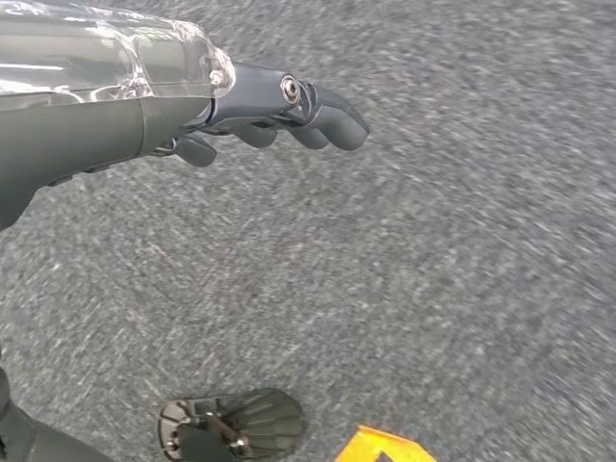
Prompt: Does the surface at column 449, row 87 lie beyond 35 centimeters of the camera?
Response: Yep

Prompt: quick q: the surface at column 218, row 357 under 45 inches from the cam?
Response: Yep

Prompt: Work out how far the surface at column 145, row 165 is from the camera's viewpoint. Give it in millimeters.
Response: 607 millimeters

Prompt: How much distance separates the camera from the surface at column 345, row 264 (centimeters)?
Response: 56.1 centimeters

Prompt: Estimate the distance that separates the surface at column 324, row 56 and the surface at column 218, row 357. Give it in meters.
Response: 0.455 meters

